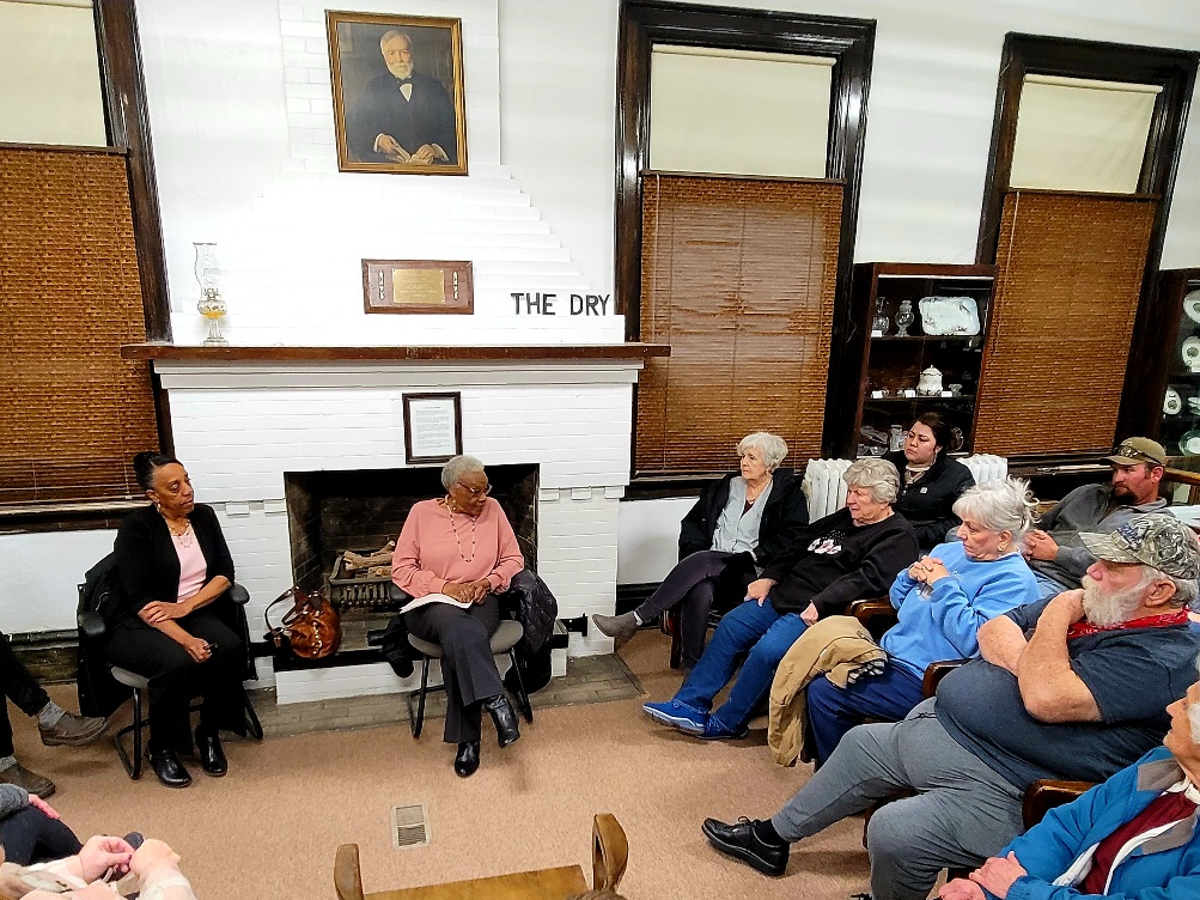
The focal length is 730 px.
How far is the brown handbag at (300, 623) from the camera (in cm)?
302.9
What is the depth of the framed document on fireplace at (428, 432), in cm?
322.1
